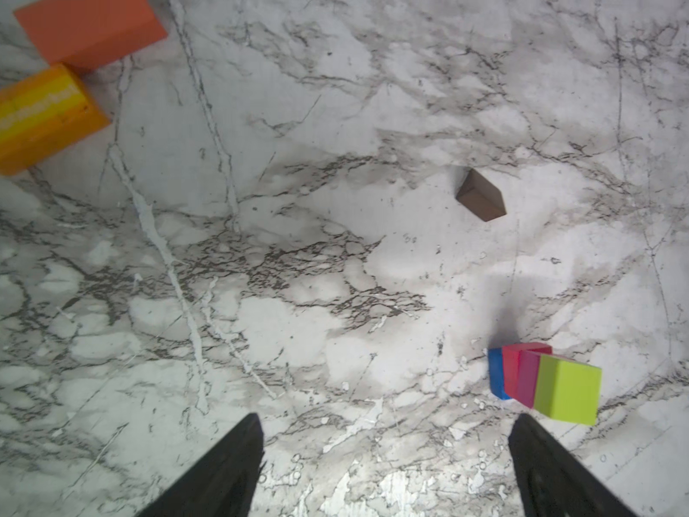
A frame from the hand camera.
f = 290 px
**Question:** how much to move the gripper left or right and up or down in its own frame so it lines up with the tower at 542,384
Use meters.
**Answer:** right by 0.091; down by 0.044

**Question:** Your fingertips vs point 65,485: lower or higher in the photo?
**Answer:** higher

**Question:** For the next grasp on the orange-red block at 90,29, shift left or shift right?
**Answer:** left

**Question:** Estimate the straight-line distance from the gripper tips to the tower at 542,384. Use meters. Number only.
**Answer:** 0.116

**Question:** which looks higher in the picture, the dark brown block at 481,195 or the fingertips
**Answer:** the dark brown block at 481,195

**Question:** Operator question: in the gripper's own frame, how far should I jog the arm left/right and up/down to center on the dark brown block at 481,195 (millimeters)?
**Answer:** right by 65; up by 41

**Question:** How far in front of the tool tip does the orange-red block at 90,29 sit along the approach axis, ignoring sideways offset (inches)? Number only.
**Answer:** 5.4

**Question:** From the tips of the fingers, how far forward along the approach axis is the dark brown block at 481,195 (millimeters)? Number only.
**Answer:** 129

